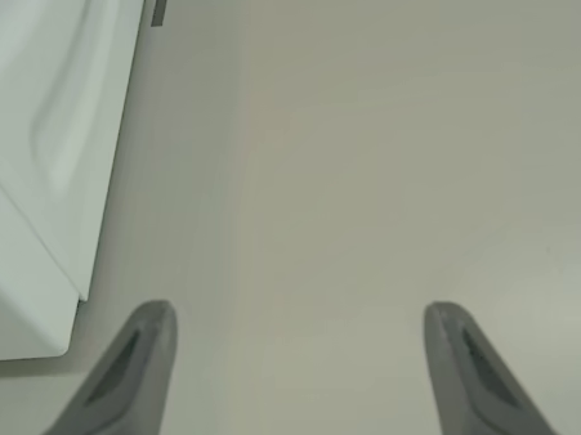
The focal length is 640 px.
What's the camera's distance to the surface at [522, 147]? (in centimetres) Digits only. 48.3
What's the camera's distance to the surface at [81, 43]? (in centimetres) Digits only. 46.0
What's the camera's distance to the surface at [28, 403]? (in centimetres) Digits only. 38.3
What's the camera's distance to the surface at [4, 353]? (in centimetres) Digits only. 35.8
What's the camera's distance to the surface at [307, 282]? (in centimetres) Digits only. 42.4
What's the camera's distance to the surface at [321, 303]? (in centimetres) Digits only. 41.2
